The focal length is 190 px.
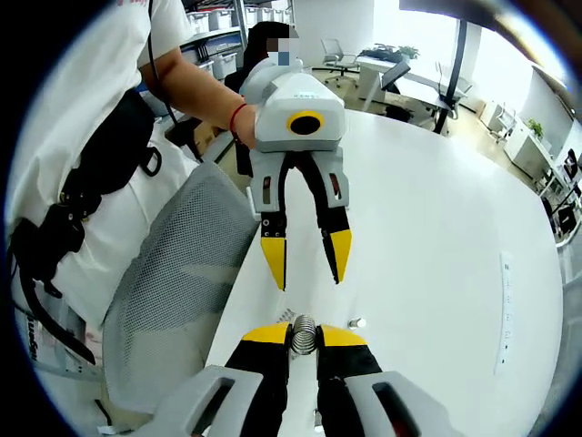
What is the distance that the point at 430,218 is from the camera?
0.34 meters

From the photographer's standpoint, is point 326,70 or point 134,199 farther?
point 326,70

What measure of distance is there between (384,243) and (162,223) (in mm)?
365

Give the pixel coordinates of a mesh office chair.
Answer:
(174, 310)

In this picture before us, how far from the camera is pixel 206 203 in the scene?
0.28 metres

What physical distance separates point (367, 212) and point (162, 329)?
1.362 feet

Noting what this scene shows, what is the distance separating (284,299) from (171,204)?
0.23 metres

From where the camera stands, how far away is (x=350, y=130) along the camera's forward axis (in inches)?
19.42

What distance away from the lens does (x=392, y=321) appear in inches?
10.02

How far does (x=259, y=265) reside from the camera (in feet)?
1.04

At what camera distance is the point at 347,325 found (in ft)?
0.85

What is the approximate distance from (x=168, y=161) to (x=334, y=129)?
0.691ft

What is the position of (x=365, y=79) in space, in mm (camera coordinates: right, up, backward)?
(751, 1734, -1582)

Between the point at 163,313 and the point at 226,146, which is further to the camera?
the point at 226,146

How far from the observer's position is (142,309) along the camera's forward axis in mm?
199

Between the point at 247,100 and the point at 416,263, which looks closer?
the point at 247,100

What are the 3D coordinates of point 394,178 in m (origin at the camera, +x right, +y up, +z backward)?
(0.218, 0.123, -0.392)

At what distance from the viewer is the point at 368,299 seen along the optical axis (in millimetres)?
276

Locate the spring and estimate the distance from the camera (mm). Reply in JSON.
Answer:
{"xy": [305, 336], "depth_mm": 104}
